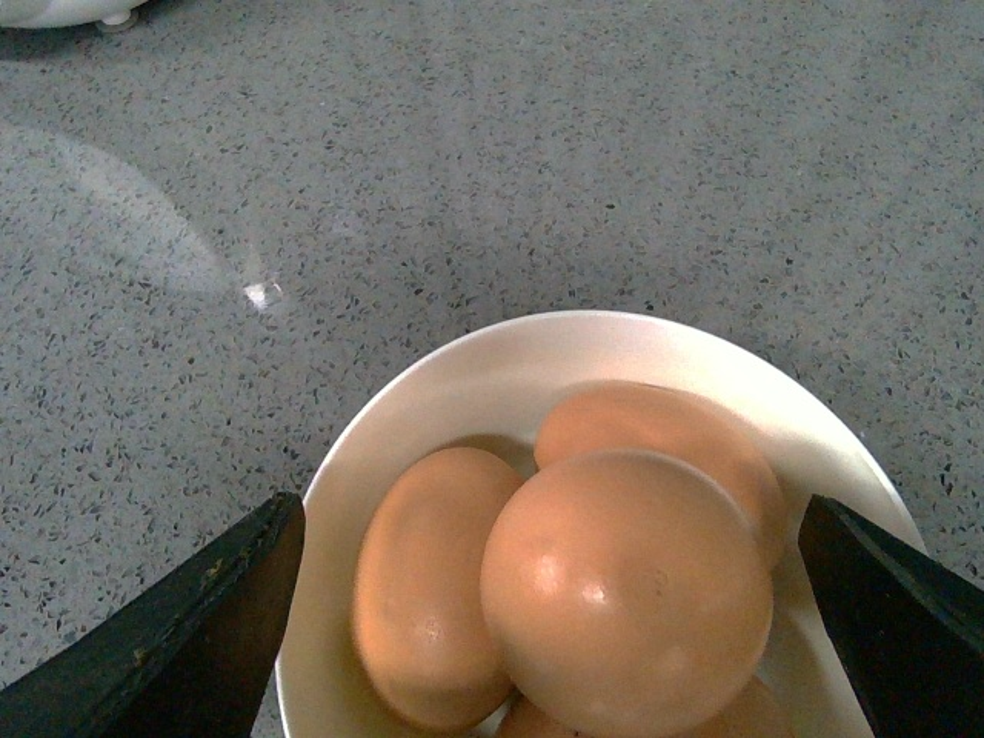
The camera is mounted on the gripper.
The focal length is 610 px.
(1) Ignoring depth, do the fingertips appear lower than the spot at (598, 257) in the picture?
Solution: yes
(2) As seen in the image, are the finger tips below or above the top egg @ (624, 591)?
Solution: above
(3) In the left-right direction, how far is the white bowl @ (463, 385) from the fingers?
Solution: left by 1.5 centimetres
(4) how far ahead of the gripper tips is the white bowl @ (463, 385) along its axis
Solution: approximately 4.0 centimetres
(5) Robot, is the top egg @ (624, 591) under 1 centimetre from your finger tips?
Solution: no
